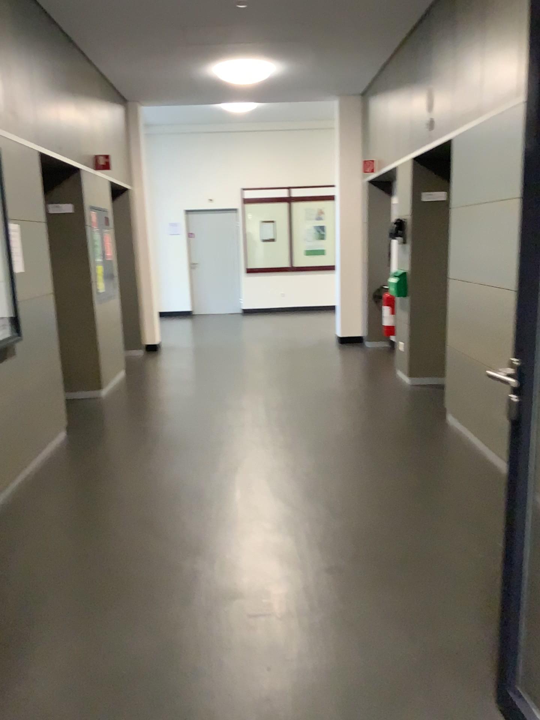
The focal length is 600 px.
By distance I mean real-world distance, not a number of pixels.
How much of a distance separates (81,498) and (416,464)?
2032 millimetres

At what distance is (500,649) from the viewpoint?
1.77 m

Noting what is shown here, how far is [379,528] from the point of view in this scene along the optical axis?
2959mm

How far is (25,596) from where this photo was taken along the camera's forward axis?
2484 mm

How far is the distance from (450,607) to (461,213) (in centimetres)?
276

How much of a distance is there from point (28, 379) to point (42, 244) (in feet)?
3.05

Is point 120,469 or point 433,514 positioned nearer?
point 433,514

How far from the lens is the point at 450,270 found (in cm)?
441

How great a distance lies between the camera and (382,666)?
201 cm

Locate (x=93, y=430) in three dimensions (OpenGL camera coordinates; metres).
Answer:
(-1.37, -0.56, -4.61)

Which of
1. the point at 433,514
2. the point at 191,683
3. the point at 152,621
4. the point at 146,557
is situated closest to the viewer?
the point at 191,683

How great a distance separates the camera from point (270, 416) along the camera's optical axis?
16.0 feet

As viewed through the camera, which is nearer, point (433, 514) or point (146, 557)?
point (146, 557)

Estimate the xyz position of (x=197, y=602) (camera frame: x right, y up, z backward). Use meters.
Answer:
(-0.30, -0.98, -2.40)

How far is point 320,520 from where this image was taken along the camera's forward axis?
3.07 metres

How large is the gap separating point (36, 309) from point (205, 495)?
176 centimetres

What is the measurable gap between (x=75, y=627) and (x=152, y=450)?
1.94 metres

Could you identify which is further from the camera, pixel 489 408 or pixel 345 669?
pixel 489 408

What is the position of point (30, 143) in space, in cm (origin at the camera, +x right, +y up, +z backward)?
(-167, 149, -416)

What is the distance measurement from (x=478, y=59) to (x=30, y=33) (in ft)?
9.45

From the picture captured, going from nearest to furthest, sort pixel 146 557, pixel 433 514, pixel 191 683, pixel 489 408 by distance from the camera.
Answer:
pixel 191 683 → pixel 146 557 → pixel 433 514 → pixel 489 408

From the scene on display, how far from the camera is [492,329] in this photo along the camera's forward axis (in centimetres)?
358

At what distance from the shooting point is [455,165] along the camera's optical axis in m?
4.13
